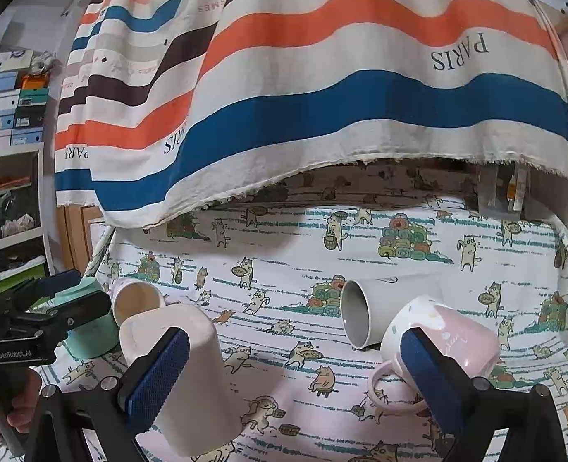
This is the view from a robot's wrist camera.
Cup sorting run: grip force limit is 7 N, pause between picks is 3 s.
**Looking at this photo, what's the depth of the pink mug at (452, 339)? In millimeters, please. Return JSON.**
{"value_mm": 149}

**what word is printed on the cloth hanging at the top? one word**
Paris

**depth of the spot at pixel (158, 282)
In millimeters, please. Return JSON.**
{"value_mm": 483}

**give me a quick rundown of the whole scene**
Several cups and a tall pale container sit on a printed cloth, with another cloth hanging above them. Shelves with boxes are at the far left, and a hand holds a black device near the left edge. The gripper reaches in from the bottom.

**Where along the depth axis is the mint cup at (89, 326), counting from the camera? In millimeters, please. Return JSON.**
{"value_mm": 233}

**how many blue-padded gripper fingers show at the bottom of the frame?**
Two blue-padded gripper fingers are showing.

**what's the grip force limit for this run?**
The grip force limit is 7 N.

